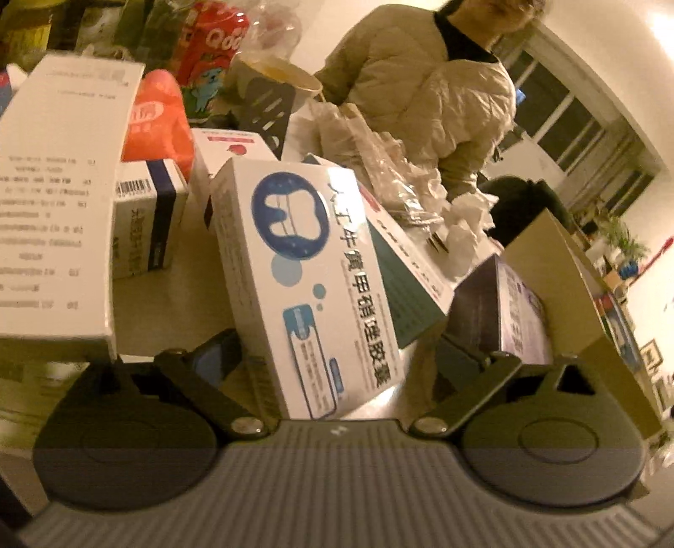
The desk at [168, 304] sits 15.0 centimeters from the camera.
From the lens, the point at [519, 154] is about 377.4 centimeters away.
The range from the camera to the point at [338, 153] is 32.3 centimeters.
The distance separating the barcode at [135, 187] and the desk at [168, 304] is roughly 6.7 centimeters.
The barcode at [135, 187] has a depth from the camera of 11.3 centimeters.
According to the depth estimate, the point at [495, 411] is 6.0 centimeters from the camera.
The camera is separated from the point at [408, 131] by 57.0 centimeters.
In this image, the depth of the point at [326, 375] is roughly 13.3 centimeters.
